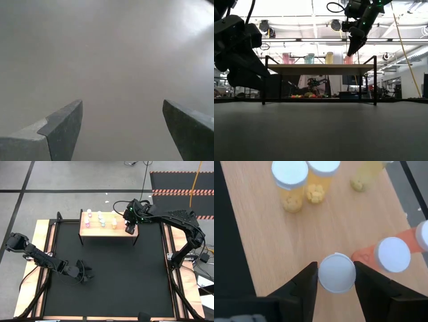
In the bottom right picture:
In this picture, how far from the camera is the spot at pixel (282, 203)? 15.6 cm
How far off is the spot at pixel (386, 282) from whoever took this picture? 7.0 cm
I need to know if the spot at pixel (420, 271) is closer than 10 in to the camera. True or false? true
